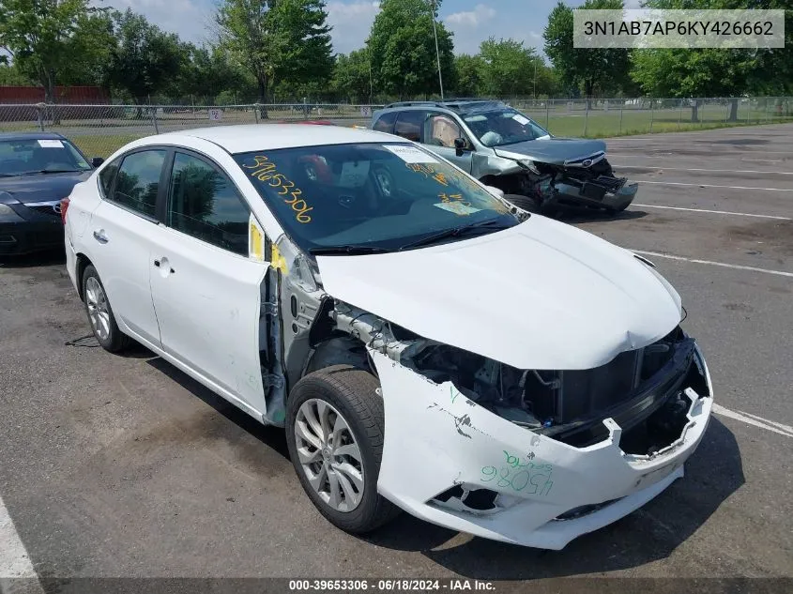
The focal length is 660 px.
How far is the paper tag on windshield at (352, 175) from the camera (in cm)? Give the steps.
Edge pixels: (340, 174), (368, 174)
True size ≈ 16.3 cm
Apparent size = 368 - 340 = 28 px
Distance = focal length · true size / apparent size = 660 · 16.3 / 28 = 384.2 cm
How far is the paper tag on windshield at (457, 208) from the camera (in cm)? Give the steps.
Edge pixels: (433, 205), (481, 210)
True size ≈ 28.5 cm
Apparent size = √((481 - 433)² + (210 - 205)²) = 48 px
Distance = focal length · true size / apparent size = 660 · 28.5 / 48 = 391.9 cm
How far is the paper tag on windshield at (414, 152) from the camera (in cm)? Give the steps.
Edge pixels: (383, 146), (439, 163)
True size ≈ 38.3 cm
Apparent size = √((439 - 383)² + (163 - 146)²) = 59 px
Distance = focal length · true size / apparent size = 660 · 38.3 / 59 = 428.4 cm
